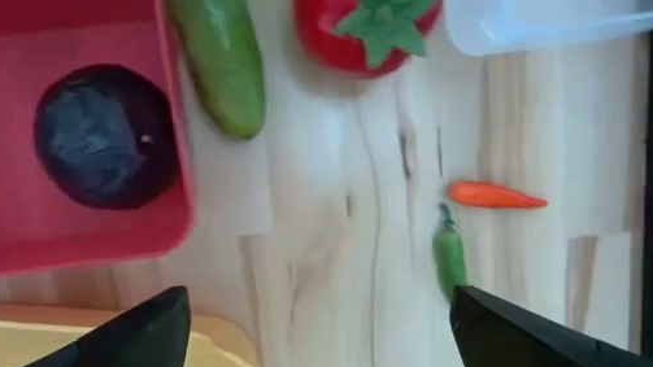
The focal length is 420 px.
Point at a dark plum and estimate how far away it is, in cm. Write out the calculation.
Position in the image: (104, 135)
Endpoints: (99, 65), (110, 208)
Span in pixels = sqrt((110 - 99)^2 + (208 - 65)^2) = 143 px
Actual span ≈ 6.5 cm
Depth = focal length * actual span / span in pixels = 420 * 6.5 / 143 = 19.1 cm
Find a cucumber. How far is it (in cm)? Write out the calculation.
Position in the image: (214, 25)
Endpoints: (191, 74), (260, 51)
Span in pixels = sqrt((260 - 191)^2 + (74 - 51)^2) = 73 px
Actual span ≈ 3.5 cm
Depth = focal length * actual span / span in pixels = 420 * 3.5 / 73 = 20.1 cm
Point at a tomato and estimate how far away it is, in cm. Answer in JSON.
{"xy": [335, 49], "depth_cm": 18.6}
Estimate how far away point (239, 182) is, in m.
0.241
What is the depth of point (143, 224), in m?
0.240
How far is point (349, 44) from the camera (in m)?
0.181
